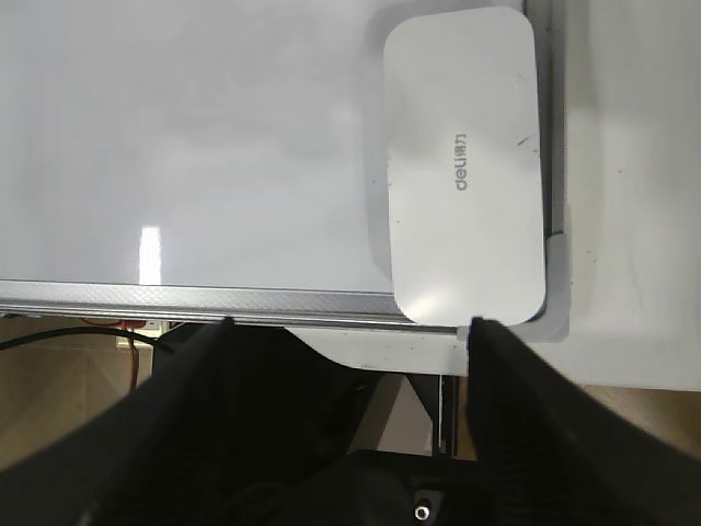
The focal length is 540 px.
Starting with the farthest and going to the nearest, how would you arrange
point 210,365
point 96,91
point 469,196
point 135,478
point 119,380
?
point 119,380
point 96,91
point 469,196
point 210,365
point 135,478

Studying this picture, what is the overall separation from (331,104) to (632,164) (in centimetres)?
14.2

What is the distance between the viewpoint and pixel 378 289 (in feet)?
0.852

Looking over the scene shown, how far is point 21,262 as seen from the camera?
300 mm

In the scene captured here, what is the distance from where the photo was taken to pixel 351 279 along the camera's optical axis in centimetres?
26.3

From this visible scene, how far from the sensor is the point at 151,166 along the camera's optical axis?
0.284m

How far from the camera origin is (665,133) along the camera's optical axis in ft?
0.790

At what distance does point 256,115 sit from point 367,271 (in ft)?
0.316

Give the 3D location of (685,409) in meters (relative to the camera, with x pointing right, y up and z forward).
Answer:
(0.157, -0.079, 0.257)

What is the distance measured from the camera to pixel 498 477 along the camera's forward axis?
101 mm

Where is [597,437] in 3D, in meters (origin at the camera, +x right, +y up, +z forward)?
(0.034, -0.027, 0.075)

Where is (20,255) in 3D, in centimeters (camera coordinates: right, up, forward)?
(-18.4, -0.7, 30.0)

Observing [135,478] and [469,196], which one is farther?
[469,196]

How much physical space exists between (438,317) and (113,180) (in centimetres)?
18.7

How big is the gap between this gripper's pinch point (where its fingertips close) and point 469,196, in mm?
116

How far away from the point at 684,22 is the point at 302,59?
0.567ft

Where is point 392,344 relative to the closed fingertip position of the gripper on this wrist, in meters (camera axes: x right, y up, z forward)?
(0.021, -0.025, 0.147)

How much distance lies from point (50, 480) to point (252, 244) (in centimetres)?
21.1

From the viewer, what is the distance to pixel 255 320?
0.270m

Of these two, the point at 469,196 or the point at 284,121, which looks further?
the point at 284,121

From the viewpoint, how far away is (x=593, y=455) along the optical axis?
0.232 ft

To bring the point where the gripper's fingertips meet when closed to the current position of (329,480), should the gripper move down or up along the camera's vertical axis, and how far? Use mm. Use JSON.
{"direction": "down", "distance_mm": 98}

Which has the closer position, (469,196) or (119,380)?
(469,196)

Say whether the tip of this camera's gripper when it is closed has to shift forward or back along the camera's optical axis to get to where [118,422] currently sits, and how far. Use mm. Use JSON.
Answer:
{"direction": "back", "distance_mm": 43}

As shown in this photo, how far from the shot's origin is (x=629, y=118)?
244 mm

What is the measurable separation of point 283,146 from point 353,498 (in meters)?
0.182

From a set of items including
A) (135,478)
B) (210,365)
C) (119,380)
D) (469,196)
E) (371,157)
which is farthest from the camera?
(119,380)
